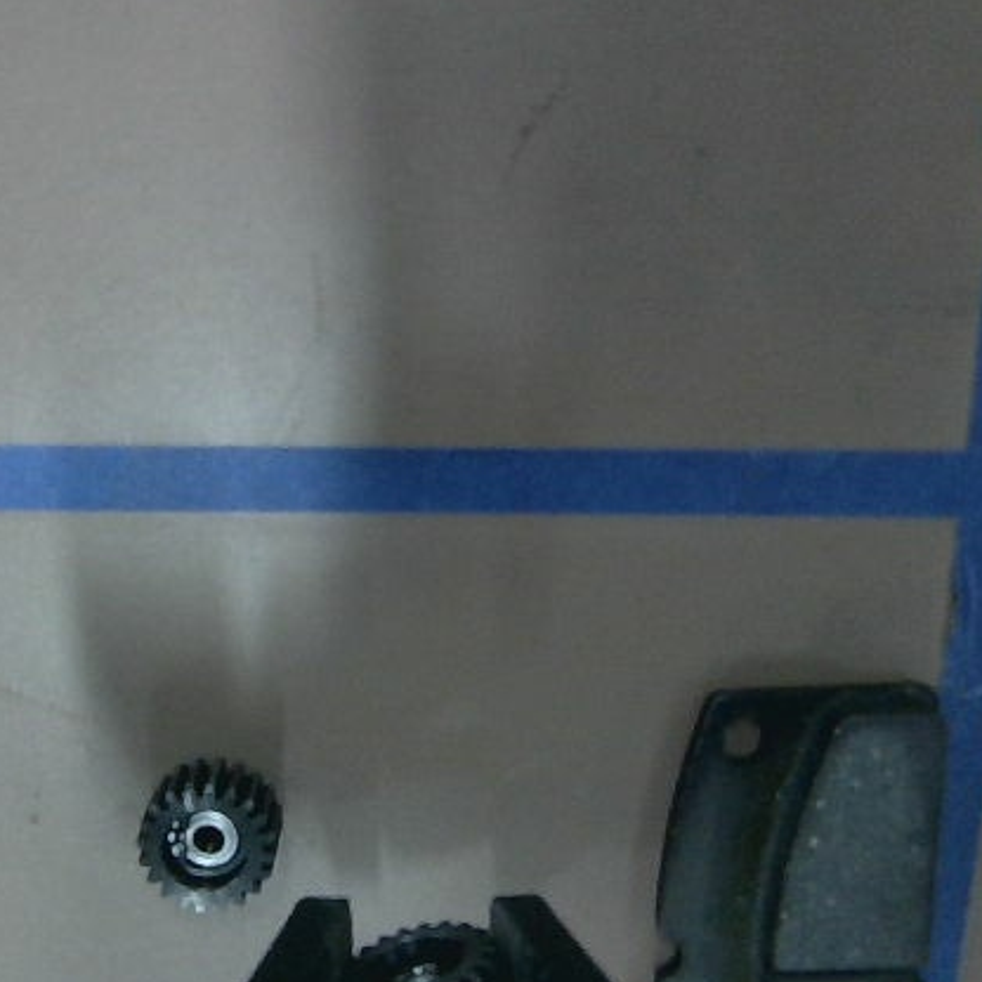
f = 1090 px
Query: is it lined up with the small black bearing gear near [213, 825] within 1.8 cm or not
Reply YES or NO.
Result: NO
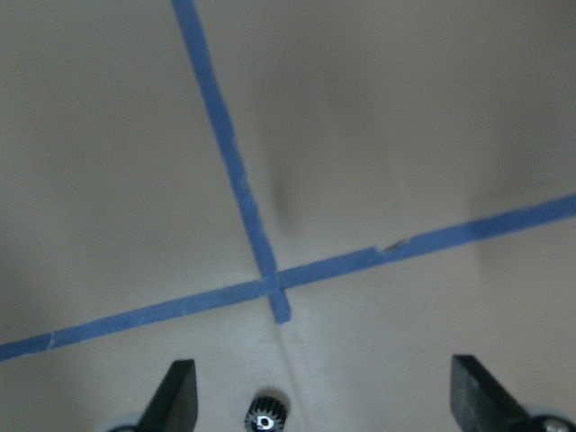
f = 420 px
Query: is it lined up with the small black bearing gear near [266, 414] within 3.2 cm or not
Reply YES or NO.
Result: NO
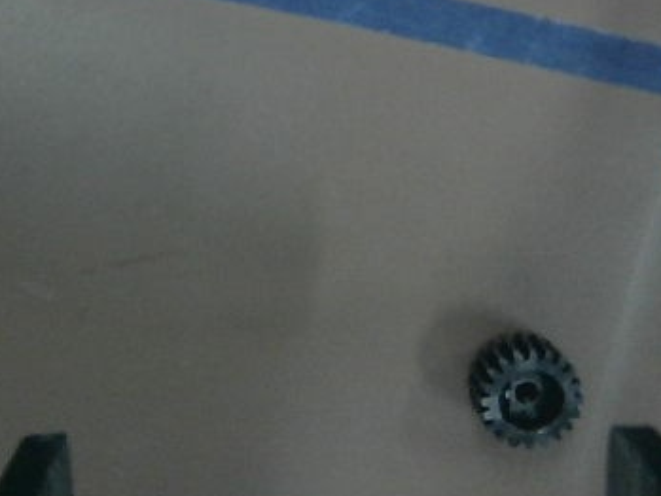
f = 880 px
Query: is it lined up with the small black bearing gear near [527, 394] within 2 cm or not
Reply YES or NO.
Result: NO
